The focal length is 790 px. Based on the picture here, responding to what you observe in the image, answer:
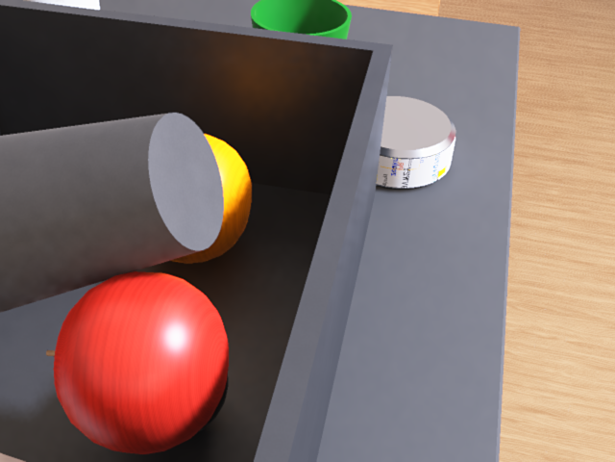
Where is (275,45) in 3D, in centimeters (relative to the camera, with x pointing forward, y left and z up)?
(50.7, 2.1, 11.9)

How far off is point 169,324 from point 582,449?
4.609ft

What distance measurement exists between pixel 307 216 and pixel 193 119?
0.106m

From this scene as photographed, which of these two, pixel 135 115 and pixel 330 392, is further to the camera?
pixel 135 115

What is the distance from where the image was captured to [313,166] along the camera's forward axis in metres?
0.560

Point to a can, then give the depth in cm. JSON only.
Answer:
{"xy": [413, 144], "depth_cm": 57.0}

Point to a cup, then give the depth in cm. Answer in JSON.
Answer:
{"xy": [61, 208], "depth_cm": 30.8}

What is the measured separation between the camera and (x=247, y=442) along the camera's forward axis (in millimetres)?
405

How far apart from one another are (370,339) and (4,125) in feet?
1.076

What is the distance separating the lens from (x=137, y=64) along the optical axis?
53.6cm

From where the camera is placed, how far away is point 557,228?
2.050 meters

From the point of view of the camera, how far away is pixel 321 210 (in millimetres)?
558

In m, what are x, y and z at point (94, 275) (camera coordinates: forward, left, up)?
(0.330, 0.090, -0.019)

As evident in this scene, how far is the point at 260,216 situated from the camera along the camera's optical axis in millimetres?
550

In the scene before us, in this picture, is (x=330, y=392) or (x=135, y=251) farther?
(x=330, y=392)

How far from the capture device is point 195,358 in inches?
12.16

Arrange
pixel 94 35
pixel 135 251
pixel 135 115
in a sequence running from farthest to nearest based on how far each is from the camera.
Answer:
pixel 135 115, pixel 94 35, pixel 135 251

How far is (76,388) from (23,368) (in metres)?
0.151

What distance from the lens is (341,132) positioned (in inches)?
21.18
